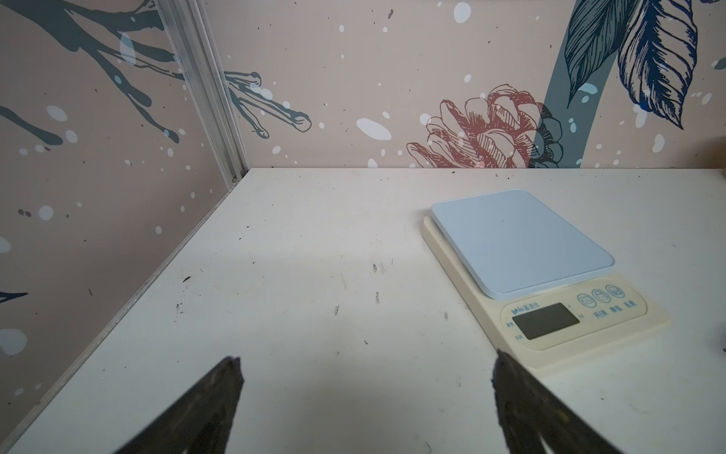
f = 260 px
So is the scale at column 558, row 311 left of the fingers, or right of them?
Right
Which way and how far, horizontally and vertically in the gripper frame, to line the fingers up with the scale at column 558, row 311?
Right: 15.7 cm, down: 6.3 cm
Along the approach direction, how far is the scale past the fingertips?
8.9 cm
